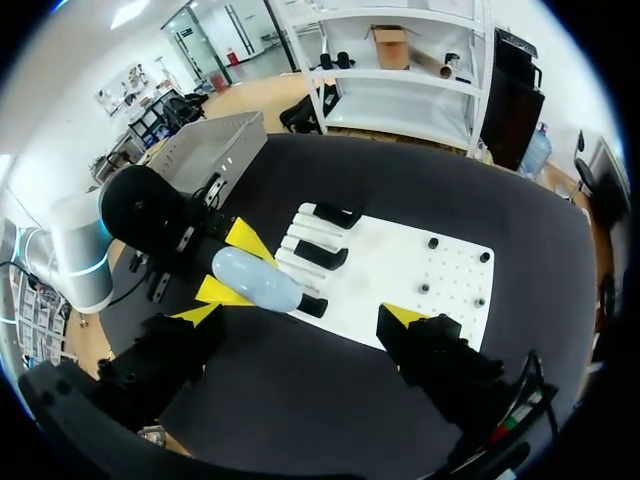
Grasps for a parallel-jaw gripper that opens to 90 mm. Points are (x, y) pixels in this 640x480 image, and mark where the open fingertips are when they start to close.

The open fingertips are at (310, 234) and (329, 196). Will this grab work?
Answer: Yes

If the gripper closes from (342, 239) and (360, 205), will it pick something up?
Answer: Yes

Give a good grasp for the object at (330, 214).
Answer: [[333, 232], [344, 206]]

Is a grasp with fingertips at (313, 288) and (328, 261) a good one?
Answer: No

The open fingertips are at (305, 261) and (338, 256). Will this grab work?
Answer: No

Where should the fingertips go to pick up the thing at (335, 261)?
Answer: [[316, 274], [326, 244]]

